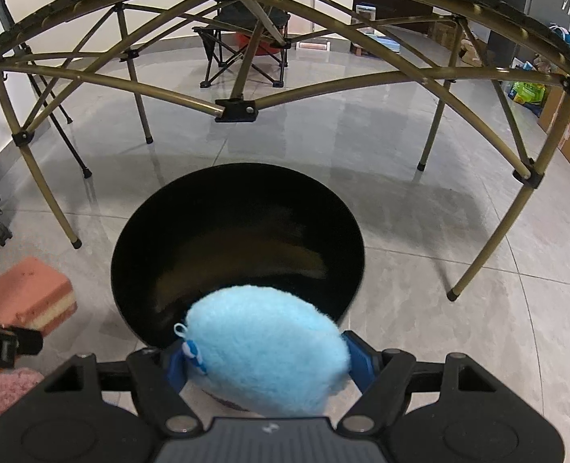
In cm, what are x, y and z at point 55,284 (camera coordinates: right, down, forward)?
(-17.2, 3.4, 17.4)

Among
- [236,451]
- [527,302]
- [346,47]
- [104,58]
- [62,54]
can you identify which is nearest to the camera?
[236,451]

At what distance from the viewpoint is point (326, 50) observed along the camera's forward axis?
1.628 meters

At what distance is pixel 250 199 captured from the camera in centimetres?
34.4

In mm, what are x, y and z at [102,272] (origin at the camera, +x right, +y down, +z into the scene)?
(-377, 77, 533)

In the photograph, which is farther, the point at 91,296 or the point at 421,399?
the point at 91,296

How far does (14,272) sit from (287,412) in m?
0.243

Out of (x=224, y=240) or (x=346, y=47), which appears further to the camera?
(x=346, y=47)

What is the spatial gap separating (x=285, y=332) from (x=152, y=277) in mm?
243

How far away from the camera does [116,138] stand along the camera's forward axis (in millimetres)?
887

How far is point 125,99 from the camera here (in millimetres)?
1122

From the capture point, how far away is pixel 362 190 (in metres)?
0.720

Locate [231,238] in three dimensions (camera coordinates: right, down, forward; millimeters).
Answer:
(-68, 9, 379)

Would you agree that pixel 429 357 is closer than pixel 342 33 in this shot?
No

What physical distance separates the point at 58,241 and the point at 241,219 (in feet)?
1.799

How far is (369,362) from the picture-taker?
0.311ft

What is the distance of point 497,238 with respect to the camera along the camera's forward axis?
389 millimetres

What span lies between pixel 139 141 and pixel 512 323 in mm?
1138

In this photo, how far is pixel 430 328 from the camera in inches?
19.08

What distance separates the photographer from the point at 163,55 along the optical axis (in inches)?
63.64

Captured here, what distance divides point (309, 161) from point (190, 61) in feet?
3.929

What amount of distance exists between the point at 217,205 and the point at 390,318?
359 millimetres

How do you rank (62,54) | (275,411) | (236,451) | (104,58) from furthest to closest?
(62,54) > (104,58) > (275,411) > (236,451)
